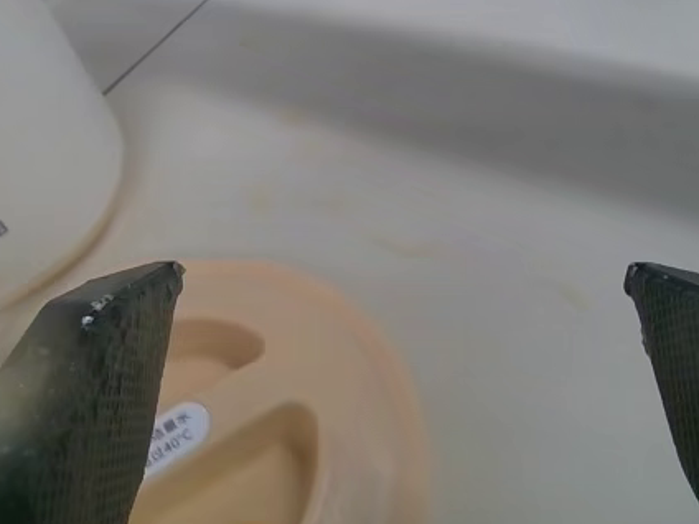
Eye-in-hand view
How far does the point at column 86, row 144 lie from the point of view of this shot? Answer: 23.8 centimetres.
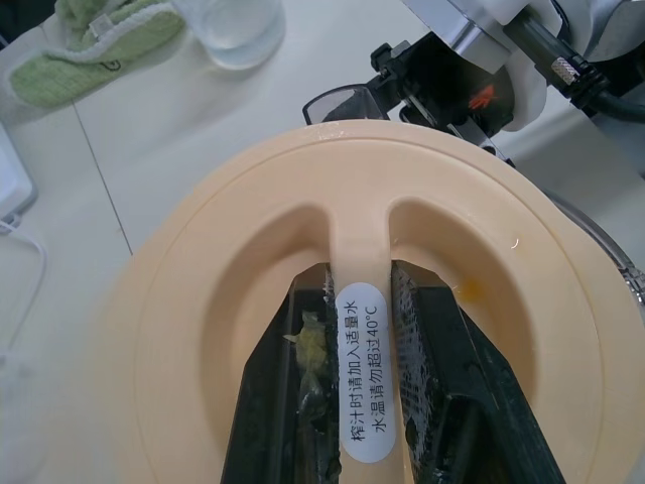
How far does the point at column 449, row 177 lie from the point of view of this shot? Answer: 10.6 centimetres.
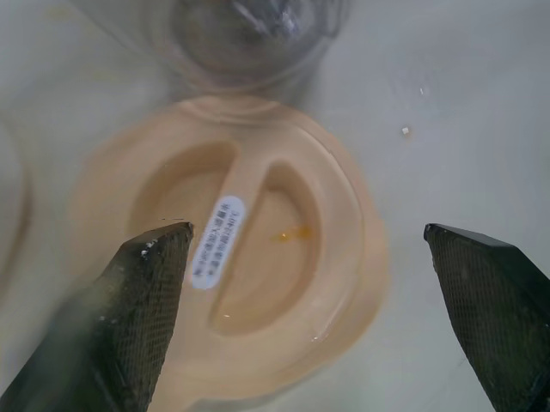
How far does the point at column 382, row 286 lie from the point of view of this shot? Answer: 14.6 centimetres.
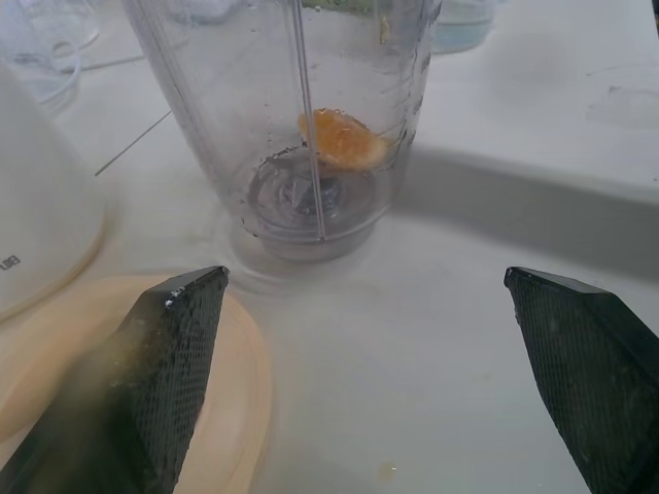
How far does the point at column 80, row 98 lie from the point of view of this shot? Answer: 37.6 centimetres.
